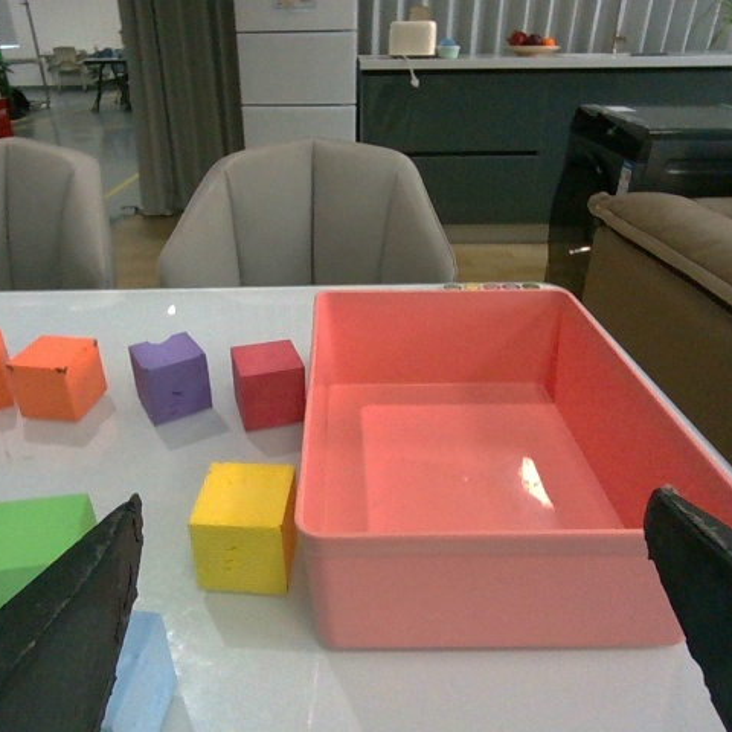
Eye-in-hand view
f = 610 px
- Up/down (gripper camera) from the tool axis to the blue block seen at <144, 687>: down
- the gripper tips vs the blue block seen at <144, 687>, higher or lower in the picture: higher
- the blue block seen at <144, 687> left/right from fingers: left 98 mm
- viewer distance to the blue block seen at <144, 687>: 305 mm
